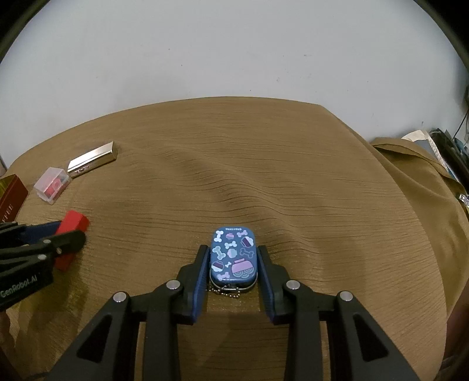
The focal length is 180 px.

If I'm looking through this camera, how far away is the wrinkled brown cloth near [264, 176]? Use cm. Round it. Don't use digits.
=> eighteen centimetres
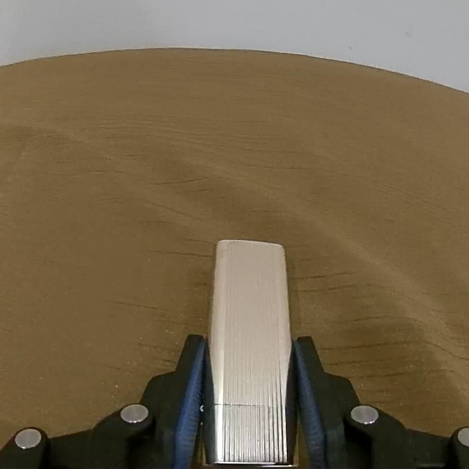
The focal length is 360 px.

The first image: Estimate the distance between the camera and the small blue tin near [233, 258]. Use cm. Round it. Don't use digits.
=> ten centimetres
